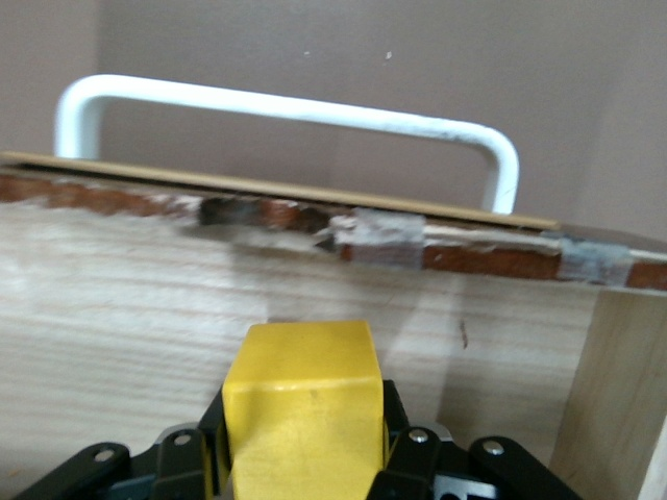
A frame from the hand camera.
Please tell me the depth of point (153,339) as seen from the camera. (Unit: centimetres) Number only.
19.1
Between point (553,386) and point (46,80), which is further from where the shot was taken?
point (46,80)
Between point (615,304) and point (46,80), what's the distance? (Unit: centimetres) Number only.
36.2
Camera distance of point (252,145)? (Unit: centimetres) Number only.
28.3
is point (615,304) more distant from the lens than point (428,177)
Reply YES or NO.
NO
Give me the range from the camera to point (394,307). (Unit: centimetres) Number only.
18.8
